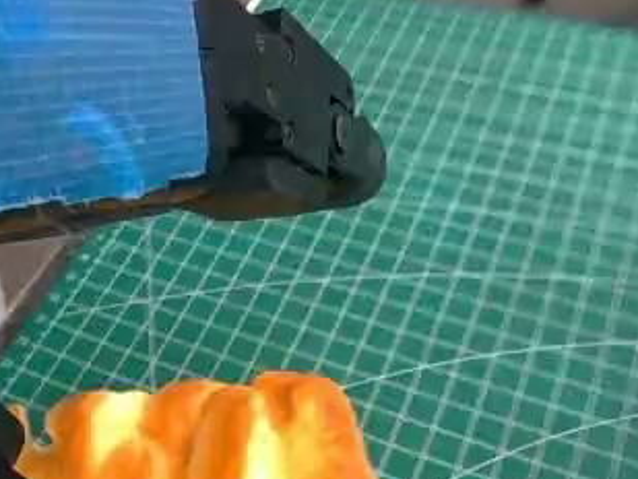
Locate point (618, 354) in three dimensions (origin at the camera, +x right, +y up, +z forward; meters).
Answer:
(0.089, -0.035, 0.254)

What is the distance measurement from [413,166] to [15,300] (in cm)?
15.2

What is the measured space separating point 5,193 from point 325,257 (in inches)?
8.57

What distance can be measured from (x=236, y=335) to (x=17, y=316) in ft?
0.25

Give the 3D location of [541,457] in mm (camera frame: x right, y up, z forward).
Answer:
(62, -61, 231)

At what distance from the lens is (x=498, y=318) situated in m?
0.26

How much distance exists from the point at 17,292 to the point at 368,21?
0.19m

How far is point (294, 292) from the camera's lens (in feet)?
0.89

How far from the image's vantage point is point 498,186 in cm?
30.1

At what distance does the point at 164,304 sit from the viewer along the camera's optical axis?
26.8 cm

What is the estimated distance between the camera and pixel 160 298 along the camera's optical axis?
10.59 inches

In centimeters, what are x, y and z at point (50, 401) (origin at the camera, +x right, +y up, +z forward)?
(-8.4, -5.0, 24.2)

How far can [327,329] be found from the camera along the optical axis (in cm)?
26.1

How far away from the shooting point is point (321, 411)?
198 mm

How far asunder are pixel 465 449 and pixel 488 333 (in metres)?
0.04

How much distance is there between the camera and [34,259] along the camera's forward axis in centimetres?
28.2

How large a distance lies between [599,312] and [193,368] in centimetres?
12.8

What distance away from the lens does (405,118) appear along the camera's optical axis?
1.074 feet
